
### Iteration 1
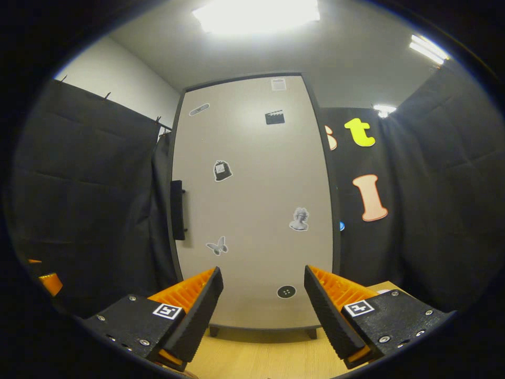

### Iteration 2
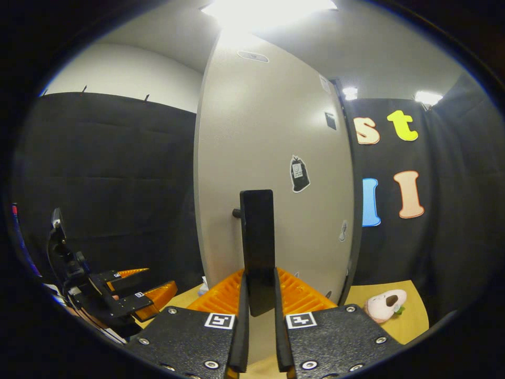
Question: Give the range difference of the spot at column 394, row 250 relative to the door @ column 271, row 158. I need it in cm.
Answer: 40.6

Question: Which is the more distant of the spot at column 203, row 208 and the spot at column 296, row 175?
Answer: spot at column 296, row 175

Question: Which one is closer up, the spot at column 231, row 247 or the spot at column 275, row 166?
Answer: spot at column 231, row 247

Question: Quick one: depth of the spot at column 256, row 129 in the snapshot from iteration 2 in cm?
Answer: 16.7

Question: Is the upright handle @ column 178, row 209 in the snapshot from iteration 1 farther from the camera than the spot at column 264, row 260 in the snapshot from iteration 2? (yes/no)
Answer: Yes.

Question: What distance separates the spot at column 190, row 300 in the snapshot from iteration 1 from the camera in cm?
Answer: 8.9

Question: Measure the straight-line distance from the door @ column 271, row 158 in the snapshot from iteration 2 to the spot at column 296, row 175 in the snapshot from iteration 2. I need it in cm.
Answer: 4.4

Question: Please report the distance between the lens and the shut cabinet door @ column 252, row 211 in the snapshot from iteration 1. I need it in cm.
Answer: 33.9

